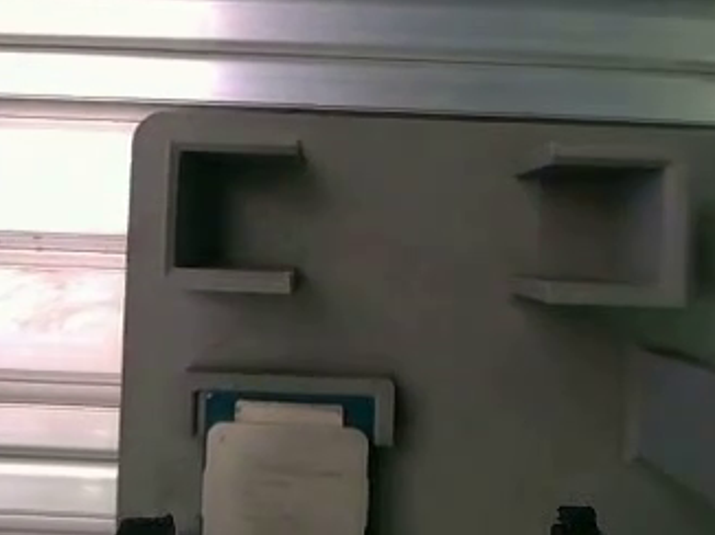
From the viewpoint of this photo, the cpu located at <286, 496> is 23 cm away.
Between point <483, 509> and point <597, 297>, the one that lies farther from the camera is point <483, 509>.
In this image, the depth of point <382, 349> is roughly 25 cm.
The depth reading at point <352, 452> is 23 cm.
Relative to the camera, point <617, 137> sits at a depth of 25 cm.
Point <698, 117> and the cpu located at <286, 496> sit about 16 cm from each other.
